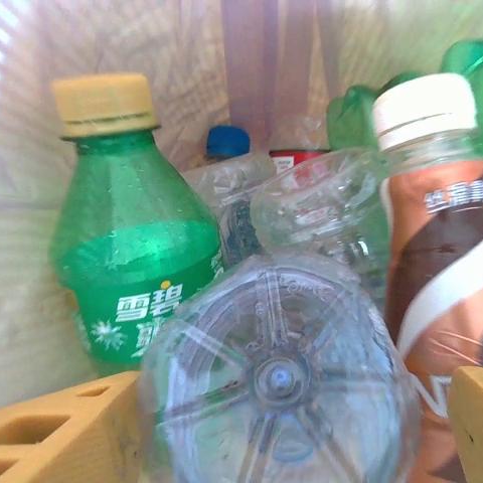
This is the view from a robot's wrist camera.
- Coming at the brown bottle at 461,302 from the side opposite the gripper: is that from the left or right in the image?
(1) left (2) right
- 2
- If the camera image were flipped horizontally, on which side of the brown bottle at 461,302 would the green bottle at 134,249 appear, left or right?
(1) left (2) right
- 2
